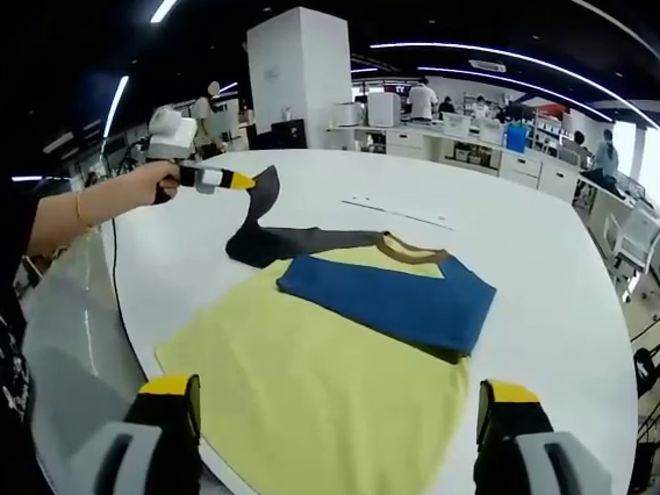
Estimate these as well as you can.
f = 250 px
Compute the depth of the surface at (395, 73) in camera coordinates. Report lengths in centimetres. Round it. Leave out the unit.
508
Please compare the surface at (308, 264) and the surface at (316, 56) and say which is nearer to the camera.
surface at (308, 264)
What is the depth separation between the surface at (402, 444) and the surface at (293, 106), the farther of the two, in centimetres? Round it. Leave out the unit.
246
